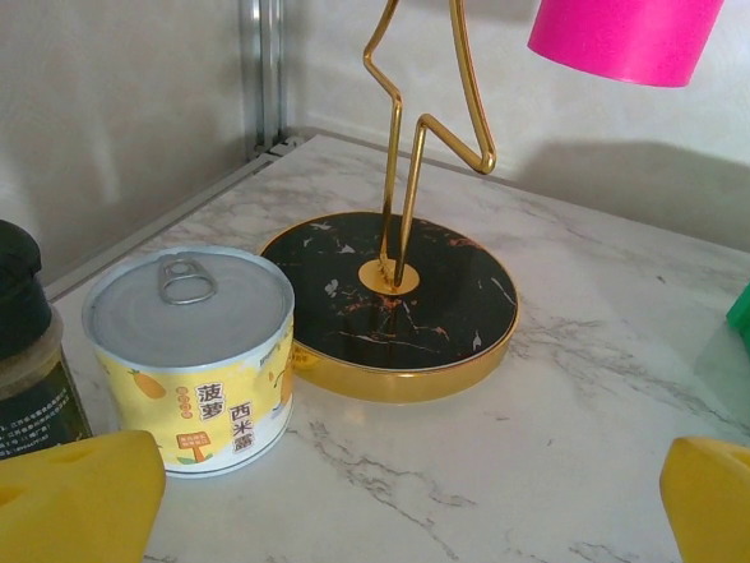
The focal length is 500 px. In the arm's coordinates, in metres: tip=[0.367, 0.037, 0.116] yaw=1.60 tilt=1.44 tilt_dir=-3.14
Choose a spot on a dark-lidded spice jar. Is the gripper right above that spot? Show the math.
Dark-lidded spice jar: pixel (26, 345)
Going straight down, the gripper lands: below the image
Gap right in the image ≈ -0.105 m
Gap up in the image ≈ 0.043 m
Image right, in the arm's axes = (cos(yaw), sin(yaw)) = (cos(1.60), sin(1.60)) = (-0.029, 1.000)
Image up, in the arm's axes = (-sin(yaw), cos(yaw)) = (-1.000, -0.029)
Move = gap right * image right + gap up * image up = -0.105 * (-0.029, 1.000) + 0.043 * (-1.000, -0.029) = (-0.040, -0.106) m
Target = tip + move = (0.367, 0.037) + (-0.040, -0.106) = (0.327, -0.069) m
Distance to move = sqrt((-0.040)^2 + (-0.106)^2) = 0.113 m
Lined up (within 0.02 m)? 0.113 >= 0.02, so no
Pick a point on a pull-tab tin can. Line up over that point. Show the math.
Pull-tab tin can: pixel (191, 358)
Going straight down, the gripper lands: below the image
Gap right in the image ≈ -0.068 m
Gap up in the image ≈ 0.064 m
Image right, in the arm's axes = (cos(yaw), sin(yaw)) = (cos(1.60), sin(1.60)) = (-0.029, 1.000)
Image up, in the arm's axes = (-sin(yaw), cos(yaw)) = (-1.000, -0.029)
Move = gap right * image right + gap up * image up = -0.068 * (-0.029, 1.000) + 0.064 * (-1.000, -0.029) = (-0.062, -0.070) m
Target = tip + move = (0.367, 0.037) + (-0.062, -0.070) = (0.305, -0.033) m
Distance to move = sqrt((-0.062)^2 + (-0.070)^2) = 0.094 m
Lined up to begin with (within 0.02 m)? 0.094 >= 0.02, so no
